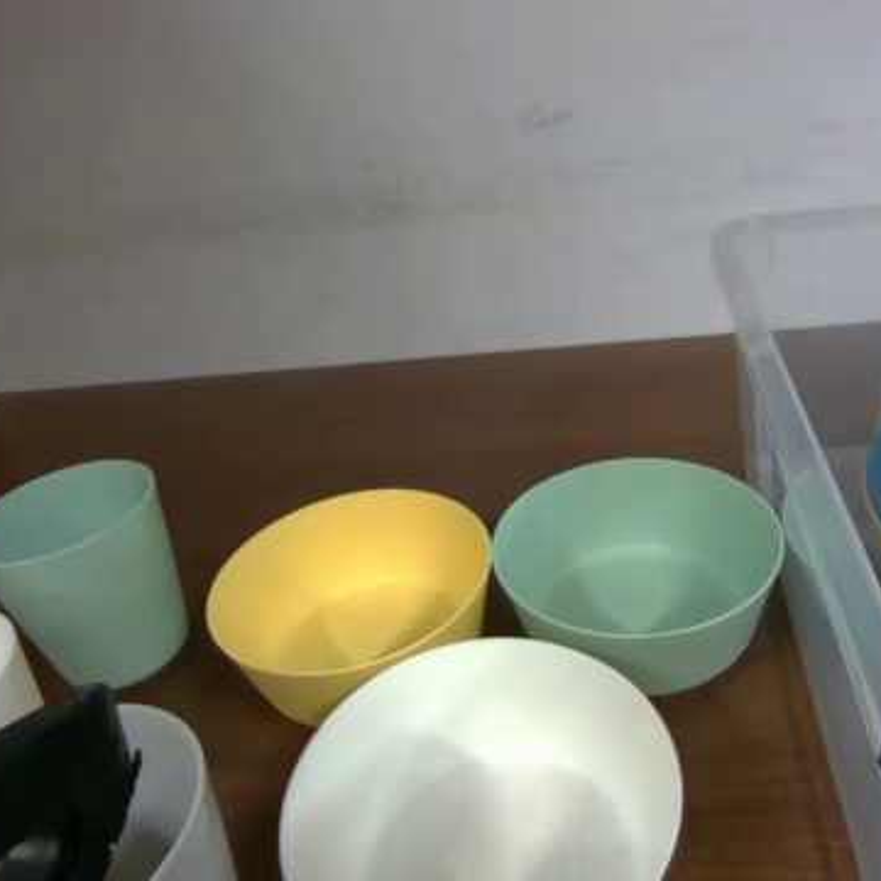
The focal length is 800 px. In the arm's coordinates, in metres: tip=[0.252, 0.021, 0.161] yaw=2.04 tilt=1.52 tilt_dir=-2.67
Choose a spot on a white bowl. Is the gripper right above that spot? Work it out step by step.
White bowl: at (490, 772)
Where the gripper would land: below the picture
Gap right in the picture ≈ -0.028 m
Gap up in the picture ≈ 0.124 m
Picture right, in the arm's axes = (cos(yaw), sin(yaw)) = (cos(2.04), sin(2.04)) = (-0.452, 0.892)
Picture up, in the arm's axes = (-sin(yaw), cos(yaw)) = (-0.892, -0.452)
Move = gap right × picture right + gap up × picture up = -0.028 × (-0.452, 0.892) + 0.124 × (-0.892, -0.452) = (-0.098, -0.081) m
New position = tip + move = (0.252, 0.021) + (-0.098, -0.081) = (0.154, -0.060) m
Length of the move = √((-0.098)² + (-0.081)²) = 0.127 m
Lined up (within 0.02 m)? 0.127 ≥ 0.02, so no
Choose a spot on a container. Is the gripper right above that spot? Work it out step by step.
Container: at (348, 588)
Where the gripper would land: below the picture
Gap right in the picture ≈ -0.102 m
Gap up in the picture ≈ 0.238 m
Picture right, in the arm's axes = (cos(yaw), sin(yaw)) = (cos(2.04), sin(2.04)) = (-0.452, 0.892)
Picture up, in the arm's axes = (-sin(yaw), cos(yaw)) = (-0.892, -0.452)
Move = gap right × picture right + gap up × picture up = -0.102 × (-0.452, 0.892) + 0.238 × (-0.892, -0.452) = (-0.166, -0.199) m
New position = tip + move = (0.252, 0.021) + (-0.166, -0.199) = (0.086, -0.178) m
Length of the move = √((-0.166)² + (-0.199)²) = 0.259 m
Lined up (within 0.02 m)? 0.259 ≥ 0.02, so no
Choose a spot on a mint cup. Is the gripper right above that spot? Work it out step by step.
Mint cup: at (642, 542)
Where the gripper would land: below the picture
Gap right in the picture ≈ 0.043 m
Gap up in the picture ≈ 0.250 m
Picture right, in the arm's axes = (cos(yaw), sin(yaw)) = (cos(2.04), sin(2.04)) = (-0.452, 0.892)
Picture up, in the arm's axes = (-sin(yaw), cos(yaw)) = (-0.892, -0.452)
Move = gap right × picture right + gap up × picture up = 0.043 × (-0.452, 0.892) + 0.250 × (-0.892, -0.452) = (-0.242, -0.075) m
New position = tip + move = (0.252, 0.021) + (-0.242, -0.075) = (0.010, -0.054) m
Length of the move = √((-0.242)² + (-0.075)²) = 0.253 m
Lined up (within 0.02 m)? 0.253 ≥ 0.02, so no
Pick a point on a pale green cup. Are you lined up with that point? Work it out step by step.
Pale green cup: at (77, 608)
Where the gripper would land: below the picture
Gap right in the picture ≈ -0.192 m
Gap up in the picture ≈ 0.178 m
Picture right, in the arm's axes = (cos(yaw), sin(yaw)) = (cos(2.04), sin(2.04)) = (-0.452, 0.892)
Picture up, in the arm's axes = (-sin(yaw), cos(yaw)) = (-0.892, -0.452)
Move = gap right × picture right + gap up × picture up = -0.192 × (-0.452, 0.892) + 0.178 × (-0.892, -0.452) = (-0.072, -0.252) m
New position = tip + move = (0.252, 0.021) + (-0.072, -0.252) = (0.180, -0.231) m
Length of the move = √((-0.072)² + (-0.252)²) = 0.262 m
Lined up (within 0.02 m)? 0.262 ≥ 0.02, so no
